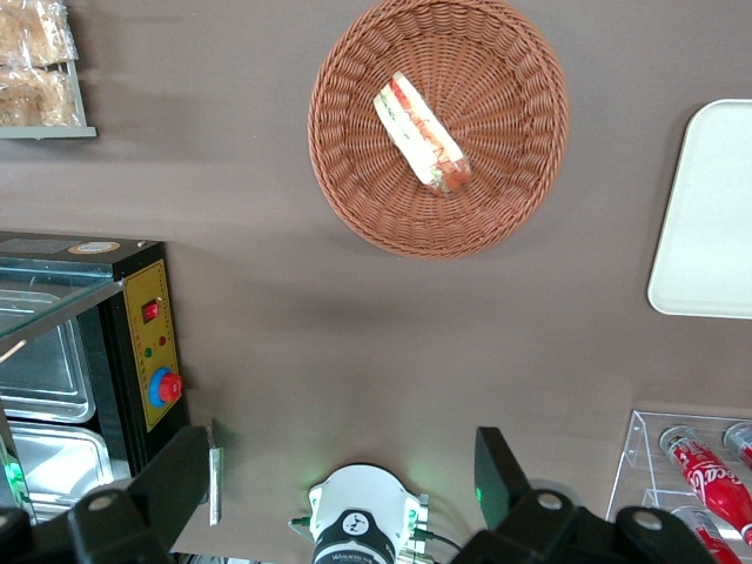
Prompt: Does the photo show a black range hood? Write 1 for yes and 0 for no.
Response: 0

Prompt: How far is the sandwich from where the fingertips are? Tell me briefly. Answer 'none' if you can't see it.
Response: From the end effector fingertips to the sandwich it is 382mm.

